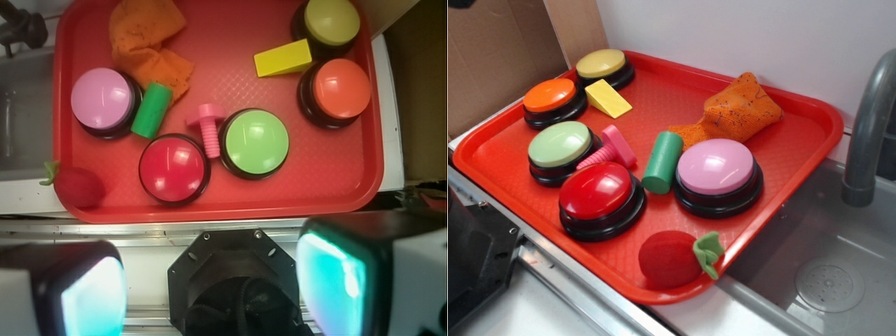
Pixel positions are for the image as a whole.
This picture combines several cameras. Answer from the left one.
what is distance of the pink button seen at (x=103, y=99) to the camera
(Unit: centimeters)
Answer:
About 25.3cm.
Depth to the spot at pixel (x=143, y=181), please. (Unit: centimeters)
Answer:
I'd estimate 25.5cm.
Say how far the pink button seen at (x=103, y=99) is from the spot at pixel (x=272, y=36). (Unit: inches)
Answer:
Close to 9.0in.
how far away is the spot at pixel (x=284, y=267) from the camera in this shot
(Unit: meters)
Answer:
Approximately 0.262m.
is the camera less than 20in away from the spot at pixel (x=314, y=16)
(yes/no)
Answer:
Yes
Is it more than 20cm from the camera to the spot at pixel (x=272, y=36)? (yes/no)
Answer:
Yes
